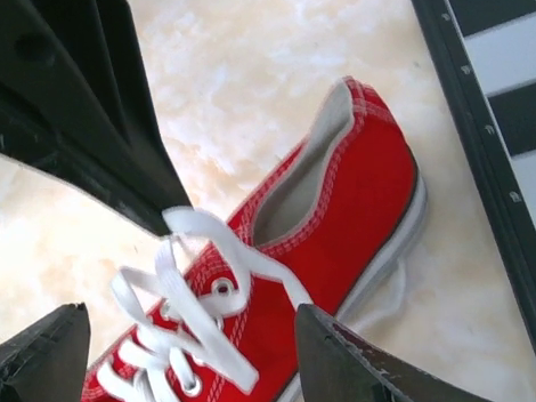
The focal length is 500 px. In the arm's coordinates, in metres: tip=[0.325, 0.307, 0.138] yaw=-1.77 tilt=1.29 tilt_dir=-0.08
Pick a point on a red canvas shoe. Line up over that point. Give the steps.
Red canvas shoe: pixel (192, 388)
Going straight down, the gripper lands at: (261, 358)
Gap right in the image ~ -0.034 m
Gap up in the image ~ -0.011 m
Image right, in the arm's axes = (cos(yaw), sin(yaw)) = (cos(-1.77), sin(-1.77)) = (-0.198, -0.980)
Image up, in the arm's axes = (-sin(yaw), cos(yaw)) = (0.980, -0.198)
Move = gap right * image right + gap up * image up = -0.034 * (-0.198, -0.980) + (-0.011) * (0.980, -0.198) = (-0.004, 0.035) m
Goal = tip + move = (0.325, 0.307) + (-0.004, 0.035) = (0.321, 0.342) m
Length of the move = sqrt((-0.004)**2 + 0.035**2) = 0.035 m
Lined up before the move (within 0.02 m)? 0.035 >= 0.02, so no
